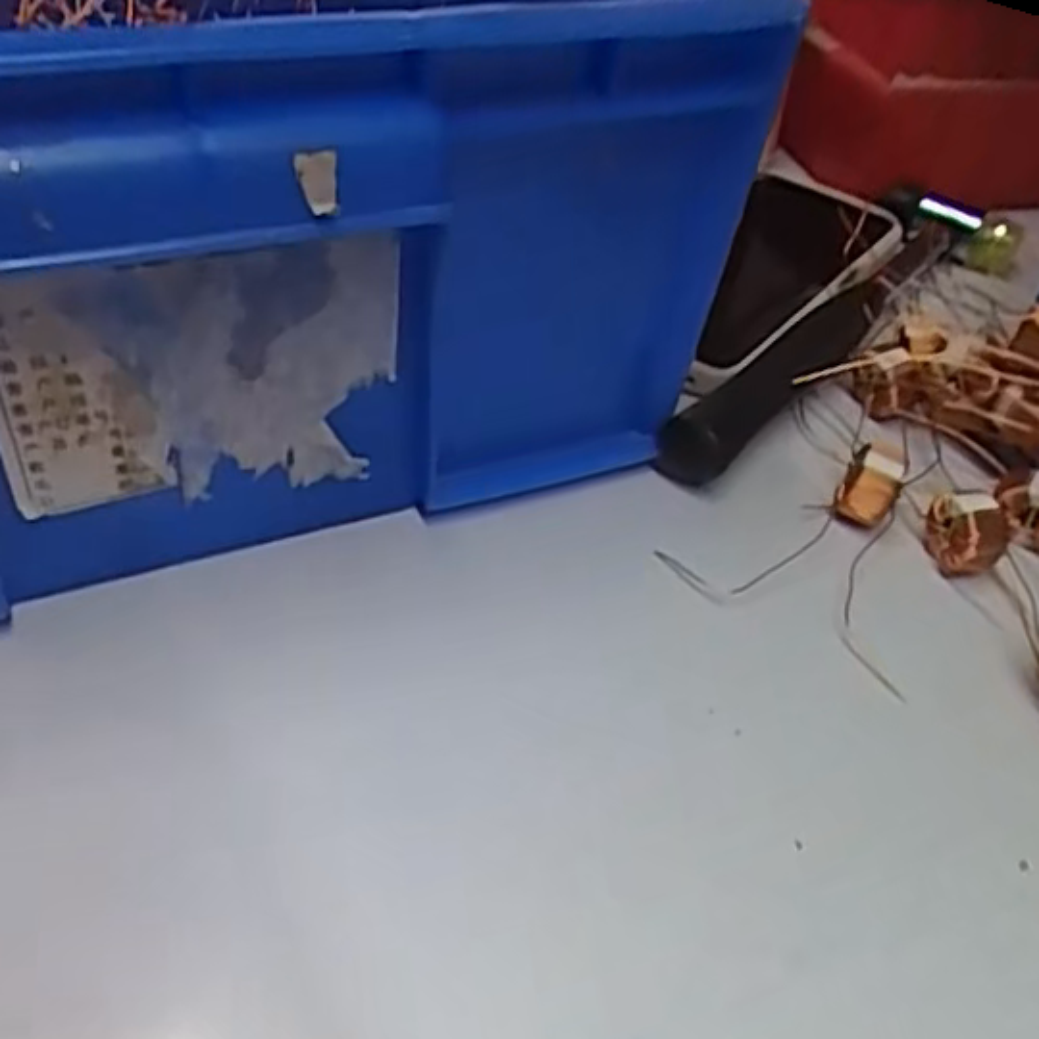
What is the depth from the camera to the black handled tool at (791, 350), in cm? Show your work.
Edge pixels: (814, 188), (701, 488)
Real size parallel to the image plane ≈ 11.9 cm
Size in pixels = sqrt((814 - 701)^2 + (488 - 188)^2) = 321 px
Focal length ≈ 1080 px
Depth = focal length * real size / size in pixels = 1080 * 11.9 / 321 = 40.0 cm
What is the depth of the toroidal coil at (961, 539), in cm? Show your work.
Edge pixels: (923, 534), (1011, 534)
Real size parallel to the image plane ≈ 2.7 cm
Size in pixels = 1011 - 923 = 88 px
Depth = focal length * real size / size in pixels = 1080 * 2.7 / 88 = 33.1 cm
